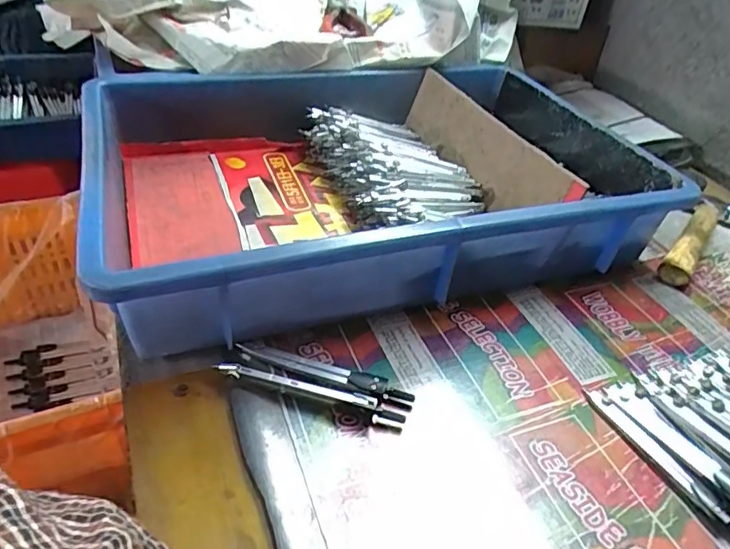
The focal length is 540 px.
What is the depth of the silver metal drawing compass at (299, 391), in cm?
32.0
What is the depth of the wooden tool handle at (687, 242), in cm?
48.5
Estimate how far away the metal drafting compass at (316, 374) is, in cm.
33.7
